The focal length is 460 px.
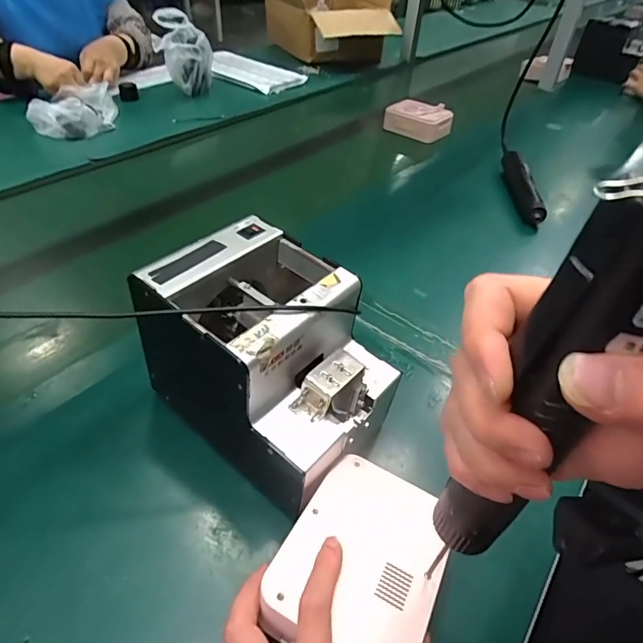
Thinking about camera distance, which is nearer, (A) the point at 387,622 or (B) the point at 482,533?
(B) the point at 482,533

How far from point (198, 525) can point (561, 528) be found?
25.7 cm

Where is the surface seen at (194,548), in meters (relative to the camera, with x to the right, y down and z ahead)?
(-0.097, 0.173, 0.352)

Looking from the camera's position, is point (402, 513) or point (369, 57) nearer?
point (402, 513)

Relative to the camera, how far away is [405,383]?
48.1cm

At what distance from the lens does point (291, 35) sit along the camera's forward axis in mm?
1372

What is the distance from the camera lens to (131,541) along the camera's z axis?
34.9cm

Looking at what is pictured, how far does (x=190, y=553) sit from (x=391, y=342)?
0.289 metres

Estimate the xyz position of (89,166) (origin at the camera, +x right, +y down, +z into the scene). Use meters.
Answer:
(-0.394, -0.264, 0.784)

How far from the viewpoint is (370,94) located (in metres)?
1.203

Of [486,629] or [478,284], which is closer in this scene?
[478,284]

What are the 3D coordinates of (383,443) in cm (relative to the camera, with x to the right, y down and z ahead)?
(5.7, 11.2, 42.2)

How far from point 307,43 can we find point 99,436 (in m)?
1.311

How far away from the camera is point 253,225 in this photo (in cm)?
39.1

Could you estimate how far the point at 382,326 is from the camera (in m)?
0.535

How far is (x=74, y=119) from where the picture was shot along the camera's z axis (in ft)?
2.800

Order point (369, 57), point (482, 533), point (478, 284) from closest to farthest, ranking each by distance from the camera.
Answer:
1. point (478, 284)
2. point (482, 533)
3. point (369, 57)

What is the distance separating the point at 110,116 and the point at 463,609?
3.319 feet

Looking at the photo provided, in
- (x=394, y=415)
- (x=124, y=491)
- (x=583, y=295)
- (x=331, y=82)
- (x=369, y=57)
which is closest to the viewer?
(x=583, y=295)

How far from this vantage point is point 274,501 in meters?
0.366

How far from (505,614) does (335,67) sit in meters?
1.450

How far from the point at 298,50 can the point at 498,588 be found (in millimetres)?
1496

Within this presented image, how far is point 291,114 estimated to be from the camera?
118.1 cm
